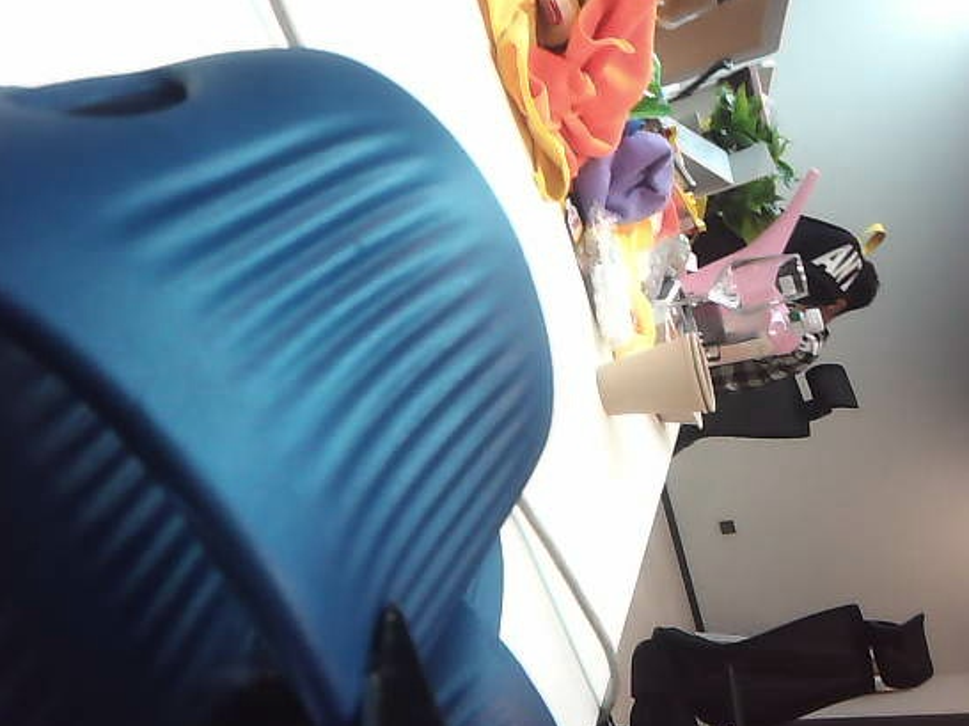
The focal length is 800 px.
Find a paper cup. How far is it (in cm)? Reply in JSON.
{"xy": [664, 378], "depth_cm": 77.0}
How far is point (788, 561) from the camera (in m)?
4.25
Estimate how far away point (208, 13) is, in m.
0.30
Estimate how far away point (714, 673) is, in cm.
235.4
